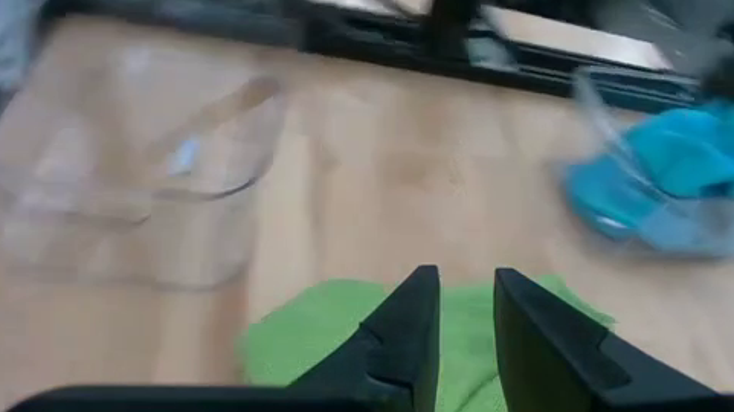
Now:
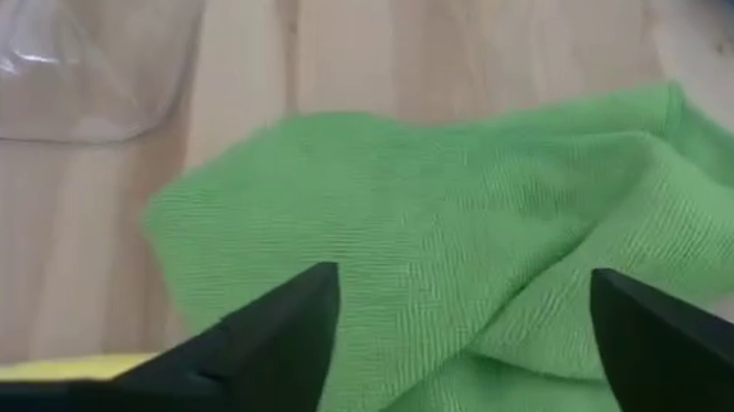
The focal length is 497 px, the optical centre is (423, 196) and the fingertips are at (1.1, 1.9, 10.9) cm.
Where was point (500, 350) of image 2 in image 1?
out of view
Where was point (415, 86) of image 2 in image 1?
[399, 265]
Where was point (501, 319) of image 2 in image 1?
out of view
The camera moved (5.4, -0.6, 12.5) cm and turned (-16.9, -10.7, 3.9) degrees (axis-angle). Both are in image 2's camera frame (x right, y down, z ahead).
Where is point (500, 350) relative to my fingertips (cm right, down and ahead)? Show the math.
Same point in image 1: out of view, so can't triangulate
Estimated depth ≈ 15.7 cm
Right of the camera = (x − centre x) × depth ÷ focal length = (500 − 423) × 15.7 ÷ 497 = 2.4 cm
Down from the camera = (y − centre y) × depth ÷ focal length = (350 − 196) × 15.7 ÷ 497 = 4.9 cm
Offset = (right, down, depth) − fingertips = (2.4, 4.9, 15.7) − (1.1, 1.9, 10.9) = (1.3, 3.0, 4.8) cm
Between the fingers? no
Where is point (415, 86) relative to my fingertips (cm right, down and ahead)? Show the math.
Same point in image 1: (399, 265)
Lens distortion: small
Without the rotation = (399, 265) rotated by (16.9, 10.7, -3.9) degrees = (493, 115)
Shift in x = 493 − 415 = 78 px
Pixels from centre = 493 − 423 = 70 px
Depth = (focal length × move right − pixels from centre × move ahead) ÷ shift = (497 × 5.4 − 70 × 12.5) ÷ 78 = (2683.8 − 875) ÷ 78 = 1808.8 ÷ 78 = 23.2 cm
Right of the camera = (x − centre x) × depth ÷ focal length = (415 − 423) × 23.2 ÷ 497 = -0.4 cm
Down from the camera = (y − centre y) × depth ÷ focal length = (86 − 196) × 23.2 ÷ 497 = -5.1 cm
Offset = (right, down, depth) − fingertips = (-0.4, -5.1, 23.2) − (1.1, 1.9, 10.9) = (-1.5, -7.0, 12.3) cm
Between the fingers? no
